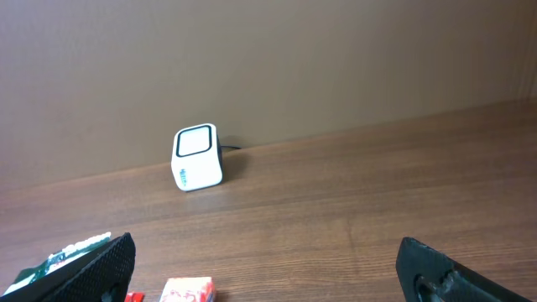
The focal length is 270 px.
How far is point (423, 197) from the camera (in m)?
0.370
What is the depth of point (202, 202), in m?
0.477
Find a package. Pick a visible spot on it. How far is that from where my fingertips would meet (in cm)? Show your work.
Where the fingertips would meet: at (265, 250), depth ≈ 9.5 cm
Package: at (189, 289), depth ≈ 26.3 cm
Ahead = object depth − fingertip depth = 26.3 − 9.5 = 16.8 cm
Right of the fingertips ≈ -7.4 cm
Down from the fingertips ≈ 10.1 cm
Distance = √(ahead² + right² + down²) = √(16.8² + (-7.4)² + 10.1²) = 21.0 cm
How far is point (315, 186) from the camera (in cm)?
44.7
